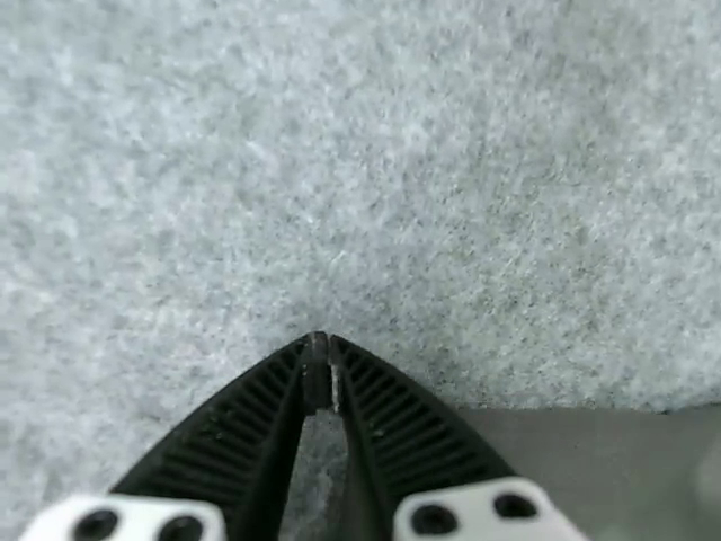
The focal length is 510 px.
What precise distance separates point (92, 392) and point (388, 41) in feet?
0.335

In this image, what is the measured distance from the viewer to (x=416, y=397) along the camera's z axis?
0.102 metres

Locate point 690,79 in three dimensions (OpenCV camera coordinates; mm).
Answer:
(88, -47, 131)

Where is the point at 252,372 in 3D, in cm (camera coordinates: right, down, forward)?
(-2.0, 2.3, 10.9)

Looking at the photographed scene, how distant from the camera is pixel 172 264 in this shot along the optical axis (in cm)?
11.3

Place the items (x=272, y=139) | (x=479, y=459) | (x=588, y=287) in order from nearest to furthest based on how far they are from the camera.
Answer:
1. (x=479, y=459)
2. (x=272, y=139)
3. (x=588, y=287)

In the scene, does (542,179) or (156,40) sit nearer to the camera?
(156,40)

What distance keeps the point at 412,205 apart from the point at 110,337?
0.246 ft

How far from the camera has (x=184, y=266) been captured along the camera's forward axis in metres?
0.114

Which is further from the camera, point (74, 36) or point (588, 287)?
point (588, 287)

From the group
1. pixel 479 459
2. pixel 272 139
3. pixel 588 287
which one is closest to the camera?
pixel 479 459

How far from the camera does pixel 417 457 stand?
87mm

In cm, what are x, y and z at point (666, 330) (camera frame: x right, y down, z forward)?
(9.2, 1.9, 14.7)

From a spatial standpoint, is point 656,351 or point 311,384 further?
point 656,351

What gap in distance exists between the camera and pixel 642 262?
14.0 centimetres

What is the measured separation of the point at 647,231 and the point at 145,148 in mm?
127

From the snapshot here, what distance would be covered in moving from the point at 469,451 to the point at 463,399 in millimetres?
52

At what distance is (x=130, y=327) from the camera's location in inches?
4.51

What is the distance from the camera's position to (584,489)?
0.463 ft

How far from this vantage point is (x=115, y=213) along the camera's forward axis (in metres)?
0.109

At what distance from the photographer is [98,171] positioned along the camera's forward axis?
0.349 feet

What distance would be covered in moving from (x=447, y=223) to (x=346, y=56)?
0.148ft

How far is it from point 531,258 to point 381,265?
0.040 m
